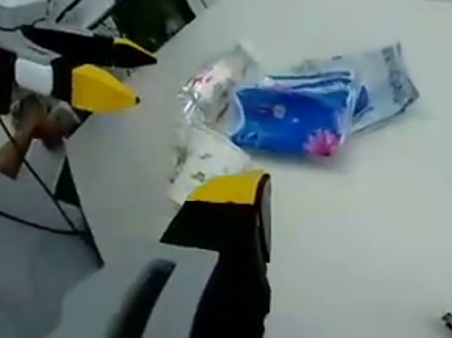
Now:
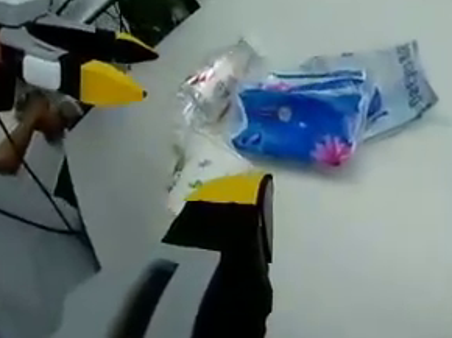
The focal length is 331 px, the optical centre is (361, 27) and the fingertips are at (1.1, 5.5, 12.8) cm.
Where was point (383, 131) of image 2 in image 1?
[369, 124]
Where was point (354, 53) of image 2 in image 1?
[343, 56]
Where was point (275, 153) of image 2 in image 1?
[271, 147]
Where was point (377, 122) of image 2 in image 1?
[364, 116]
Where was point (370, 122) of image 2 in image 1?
[357, 117]
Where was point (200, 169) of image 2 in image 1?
[202, 161]
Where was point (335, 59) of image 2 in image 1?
[326, 62]
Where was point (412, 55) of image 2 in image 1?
[396, 56]
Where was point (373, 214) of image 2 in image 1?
[363, 201]
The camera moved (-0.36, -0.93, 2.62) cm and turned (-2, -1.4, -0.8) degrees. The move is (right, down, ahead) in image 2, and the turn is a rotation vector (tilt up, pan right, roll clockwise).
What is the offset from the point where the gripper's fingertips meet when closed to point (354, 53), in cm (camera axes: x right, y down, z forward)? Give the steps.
Same point in image 1: (343, 56)
Lens distortion: small
Without the rotation = (343, 56) rotated by (2, 1.4, 0.8) degrees = (351, 44)
Parallax in y = 44 - 53 = -9 px, too small to triangulate
Estimated depth: about 38.5 cm
Right of the camera = (x - centre x) * depth / focal length = (354 - 361) * 38.5 / 331 = -0.8 cm
Down from the camera = (y - centre y) * depth / focal length = (53 - 27) * 38.5 / 331 = 3.0 cm
Offset = (right, down, depth) - fingertips = (-0.8, 3.0, 38.5) - (1.1, 5.5, 12.8) = (-1.9, -2.5, 25.7) cm
Between the fingers? no
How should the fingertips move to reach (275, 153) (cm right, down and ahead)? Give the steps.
Same point in image 1: (271, 147)
Lens distortion: large, but it mostly cancels out here
Without the rotation = (271, 147) rotated by (2, 1.4, 0.8) degrees = (279, 132)
Parallax in y = 132 - 153 = -21 px
Pixels from centre = 132 - 27 = 105 px
Depth = (focal length * move down - pixels from centre * move ahead) / parallax = (331 * (-0.93) - 105 * 2.62) / (-21) = (-307.83 - 275.1) / (-21) = -582.93 / (-21) = 27.8 cm
Right of the camera: about -7.9 cm
Down from the camera: about 11.5 cm
Offset = (right, down, depth) - fingertips = (-7.9, 11.5, 27.8) - (1.1, 5.5, 12.8) = (-9.0, 6.0, 15.0) cm
Between the fingers? no
